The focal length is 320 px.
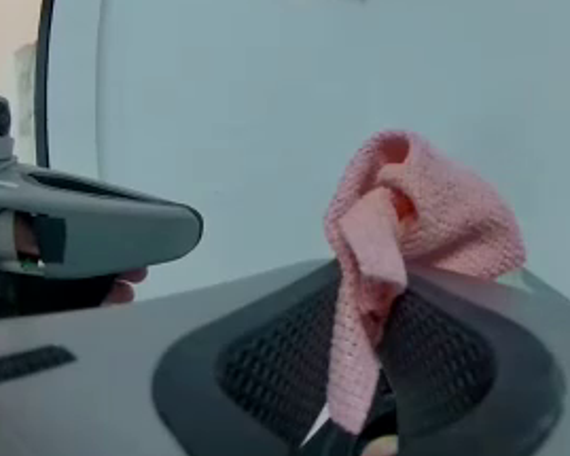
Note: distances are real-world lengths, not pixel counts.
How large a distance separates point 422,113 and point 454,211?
101.5 centimetres

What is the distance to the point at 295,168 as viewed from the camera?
1045mm

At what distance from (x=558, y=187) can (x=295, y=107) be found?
2.735 ft

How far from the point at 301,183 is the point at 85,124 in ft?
2.105

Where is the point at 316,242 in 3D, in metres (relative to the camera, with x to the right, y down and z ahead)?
(0.107, 0.053, 1.147)

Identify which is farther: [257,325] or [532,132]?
[532,132]

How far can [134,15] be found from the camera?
69.5cm

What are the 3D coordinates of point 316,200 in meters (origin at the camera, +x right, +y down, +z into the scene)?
(0.106, -0.091, 1.111)

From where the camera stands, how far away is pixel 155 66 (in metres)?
0.762

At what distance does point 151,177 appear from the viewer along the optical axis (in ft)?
2.744

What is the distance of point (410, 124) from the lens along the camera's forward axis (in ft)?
3.334

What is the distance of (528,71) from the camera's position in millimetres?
625

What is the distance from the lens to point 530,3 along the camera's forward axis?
0.540 meters

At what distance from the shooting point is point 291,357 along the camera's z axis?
9.3cm

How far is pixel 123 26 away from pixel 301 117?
0.587m

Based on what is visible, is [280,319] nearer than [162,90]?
Yes

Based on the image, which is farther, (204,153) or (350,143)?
(350,143)
